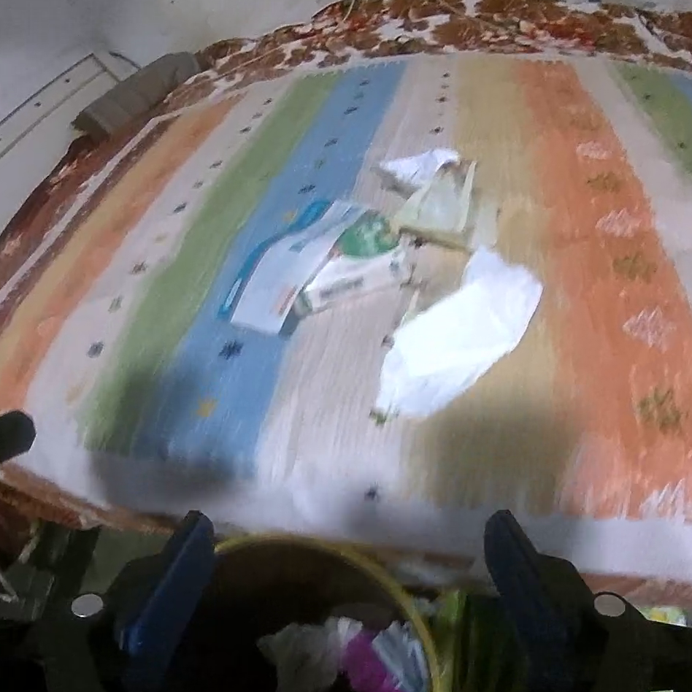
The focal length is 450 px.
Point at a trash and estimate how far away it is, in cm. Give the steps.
Location: (452, 342)
Edge pixels: (423, 311), (483, 372)
Apparent span = √((483 - 423)² + (372 - 311)²) = 86 px
Real span ≈ 5.6 cm
Distance = focal length × real span / apparent span = 450 × 5.6 / 86 = 29.3 cm
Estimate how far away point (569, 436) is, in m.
0.255
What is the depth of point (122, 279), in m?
0.492
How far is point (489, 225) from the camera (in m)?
0.372
